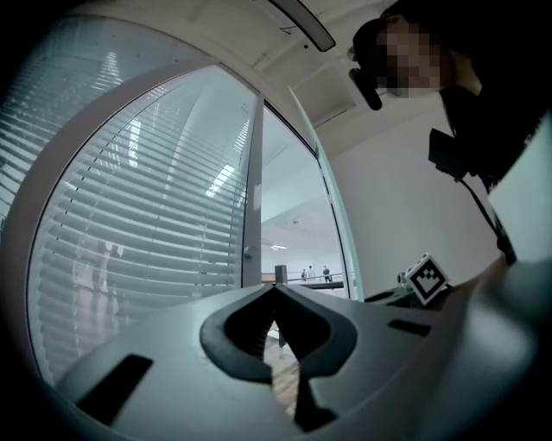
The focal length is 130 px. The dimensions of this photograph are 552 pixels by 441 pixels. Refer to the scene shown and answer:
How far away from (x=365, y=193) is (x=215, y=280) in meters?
1.455

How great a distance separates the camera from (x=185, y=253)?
201 millimetres

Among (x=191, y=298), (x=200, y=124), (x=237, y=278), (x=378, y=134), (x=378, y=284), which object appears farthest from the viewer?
(x=378, y=134)

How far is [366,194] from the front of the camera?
1159 mm

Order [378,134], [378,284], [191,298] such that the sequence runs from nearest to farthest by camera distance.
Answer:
1. [191,298]
2. [378,284]
3. [378,134]

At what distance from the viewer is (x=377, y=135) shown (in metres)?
1.159

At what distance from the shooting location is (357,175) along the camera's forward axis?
49.97 inches

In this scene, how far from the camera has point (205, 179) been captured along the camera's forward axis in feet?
0.902

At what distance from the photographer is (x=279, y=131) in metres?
0.977

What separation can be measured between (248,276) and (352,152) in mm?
1767

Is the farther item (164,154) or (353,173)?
(353,173)

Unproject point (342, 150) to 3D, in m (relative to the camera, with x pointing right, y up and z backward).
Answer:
(0.911, 0.962, -1.546)

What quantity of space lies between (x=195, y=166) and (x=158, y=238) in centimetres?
18.0

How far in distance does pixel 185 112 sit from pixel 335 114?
257.6cm

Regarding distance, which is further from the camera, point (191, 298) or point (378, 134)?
point (378, 134)

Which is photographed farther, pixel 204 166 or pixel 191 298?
pixel 204 166

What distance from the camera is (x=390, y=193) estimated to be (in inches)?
39.43

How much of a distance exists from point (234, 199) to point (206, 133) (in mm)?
221

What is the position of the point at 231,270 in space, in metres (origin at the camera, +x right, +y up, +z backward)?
(-0.092, -0.105, -0.256)

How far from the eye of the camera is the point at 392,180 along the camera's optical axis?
0.999 m

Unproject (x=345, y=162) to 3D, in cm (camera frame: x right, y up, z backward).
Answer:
(84.1, 70.7, -140.2)

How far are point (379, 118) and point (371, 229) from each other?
1.626 m

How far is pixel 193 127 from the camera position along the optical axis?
0.281 m
